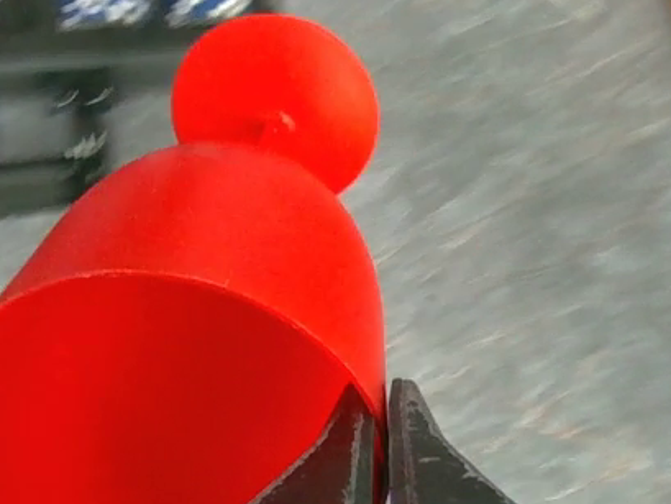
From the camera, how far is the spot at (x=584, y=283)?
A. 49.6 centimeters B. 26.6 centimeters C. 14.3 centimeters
A
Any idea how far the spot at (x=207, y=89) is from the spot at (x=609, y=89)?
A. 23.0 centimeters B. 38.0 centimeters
B
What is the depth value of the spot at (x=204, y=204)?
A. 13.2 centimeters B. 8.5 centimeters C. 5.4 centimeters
A
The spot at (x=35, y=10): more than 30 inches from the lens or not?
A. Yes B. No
B
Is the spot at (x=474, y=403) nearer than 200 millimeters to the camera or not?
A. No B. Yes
A
